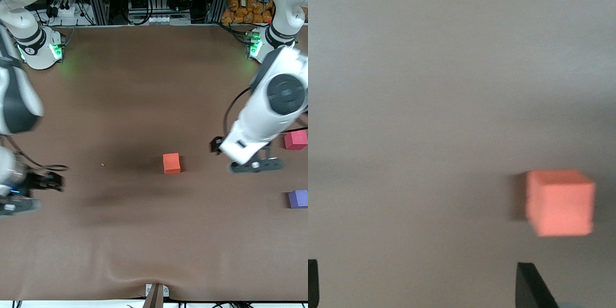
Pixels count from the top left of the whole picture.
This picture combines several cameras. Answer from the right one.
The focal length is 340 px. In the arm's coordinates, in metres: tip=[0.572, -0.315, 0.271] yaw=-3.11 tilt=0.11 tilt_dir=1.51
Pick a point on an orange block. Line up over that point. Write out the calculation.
Orange block: at (560, 203)
Going straight down, the gripper lands at: (432, 161)
Gap right in the image ≈ 0.147 m
Gap up in the image ≈ -0.041 m
Image right, in the arm's axes = (cos(yaw), sin(yaw)) = (cos(-3.11), sin(-3.11)) = (-1.000, -0.032)
Image up, in the arm's axes = (-sin(yaw), cos(yaw)) = (0.032, -1.000)
Move = gap right × image right + gap up × image up = 0.147 × (-1.000, -0.032) + (-0.041) × (0.032, -1.000) = (-0.148, 0.036) m
Goal = tip + move = (0.572, -0.315) + (-0.148, 0.036) = (0.424, -0.279) m
Length of the move = √((-0.148)² + 0.036²) = 0.152 m
Lined up to begin with (within 0.02 m)? 0.152 ≥ 0.02, so no
